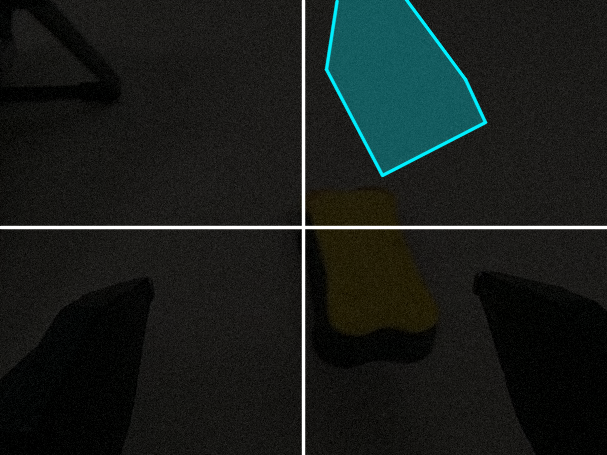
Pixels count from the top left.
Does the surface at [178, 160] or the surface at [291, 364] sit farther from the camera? the surface at [178, 160]
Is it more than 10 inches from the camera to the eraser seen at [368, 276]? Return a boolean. false
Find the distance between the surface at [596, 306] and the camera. about 3.1 inches
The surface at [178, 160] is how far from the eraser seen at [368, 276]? about 4.1 inches
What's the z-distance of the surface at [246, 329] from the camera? about 6.4 inches
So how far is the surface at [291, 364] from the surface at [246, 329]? about 0.8 inches
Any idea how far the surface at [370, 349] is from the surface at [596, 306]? about 3.2 inches
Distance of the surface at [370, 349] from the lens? about 6.0 inches
